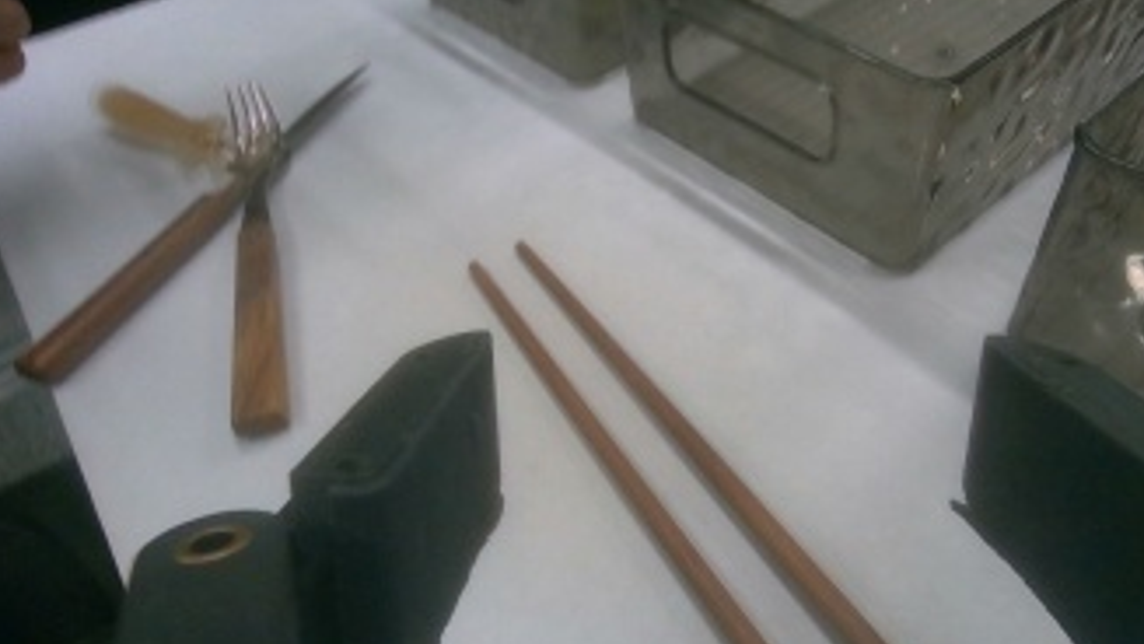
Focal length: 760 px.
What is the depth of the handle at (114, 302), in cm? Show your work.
Physical size ≈ 10.5 cm
Edges: (31, 377), (242, 189)
Size in the image = √((242 - 31)² + (377 - 189)²) = 283 px
Distance = focal length × physical size / size in the image = 760 × 10.5 / 283 = 28.2 cm
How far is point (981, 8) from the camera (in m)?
0.375
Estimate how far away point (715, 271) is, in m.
0.274
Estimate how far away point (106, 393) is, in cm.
26.1
